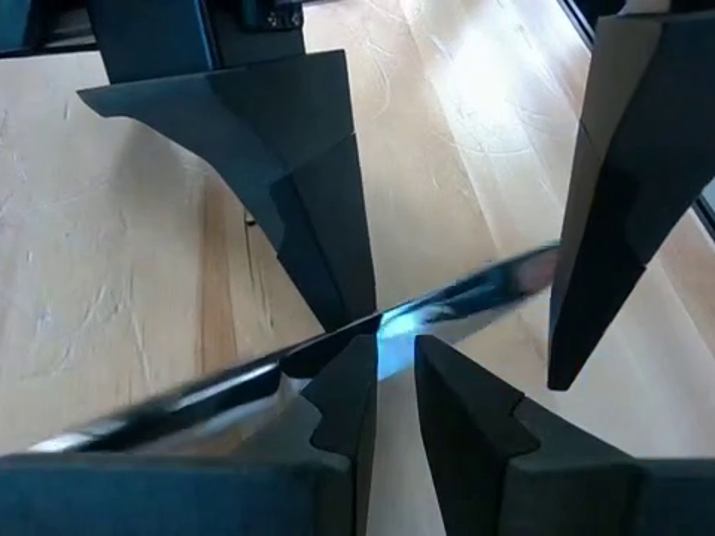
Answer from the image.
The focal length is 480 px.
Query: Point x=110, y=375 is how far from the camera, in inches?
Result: 4.0 inches.
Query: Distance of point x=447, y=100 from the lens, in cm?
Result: 21.8 centimeters.
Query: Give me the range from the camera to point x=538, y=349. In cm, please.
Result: 15.8 centimeters.
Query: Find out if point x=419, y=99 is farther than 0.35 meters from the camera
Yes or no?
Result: No.
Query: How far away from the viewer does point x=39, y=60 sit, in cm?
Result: 14.2 centimeters.
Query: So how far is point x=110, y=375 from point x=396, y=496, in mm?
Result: 70 millimeters.
